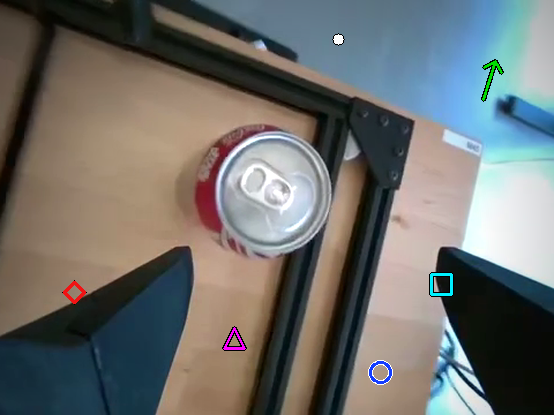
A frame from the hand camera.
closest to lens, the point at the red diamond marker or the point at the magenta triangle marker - the point at the red diamond marker
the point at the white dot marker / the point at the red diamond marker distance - 1255 millimeters
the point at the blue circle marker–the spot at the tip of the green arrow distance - 1622 millimeters
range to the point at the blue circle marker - 320 millimeters
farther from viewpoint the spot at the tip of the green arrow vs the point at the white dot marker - the spot at the tip of the green arrow
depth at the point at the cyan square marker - 106 millimeters
